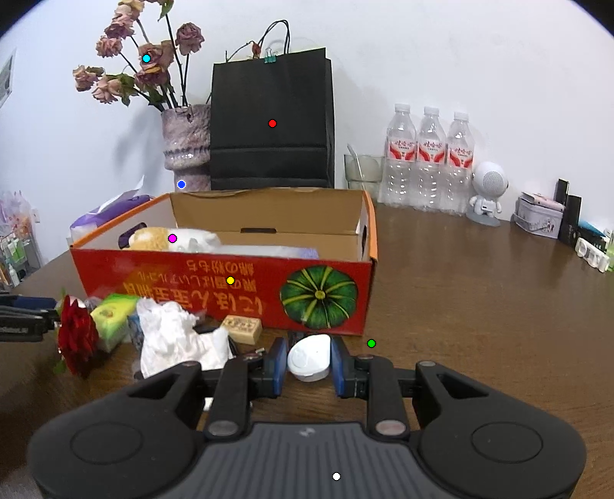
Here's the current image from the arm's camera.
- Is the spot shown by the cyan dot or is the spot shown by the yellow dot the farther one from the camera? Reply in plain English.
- The farther one is the spot shown by the cyan dot.
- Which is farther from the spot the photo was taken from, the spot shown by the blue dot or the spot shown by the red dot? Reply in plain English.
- That's the spot shown by the blue dot.
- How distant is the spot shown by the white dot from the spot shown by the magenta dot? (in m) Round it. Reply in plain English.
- approx 0.32 m
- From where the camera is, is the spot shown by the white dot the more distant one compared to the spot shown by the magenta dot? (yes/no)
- No
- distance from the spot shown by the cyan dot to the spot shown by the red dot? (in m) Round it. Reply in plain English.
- Looks like 0.31 m.
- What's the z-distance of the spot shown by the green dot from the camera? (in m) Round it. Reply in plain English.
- Close to 0.23 m.
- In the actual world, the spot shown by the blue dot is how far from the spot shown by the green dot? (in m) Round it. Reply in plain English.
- They're about 0.58 m apart.
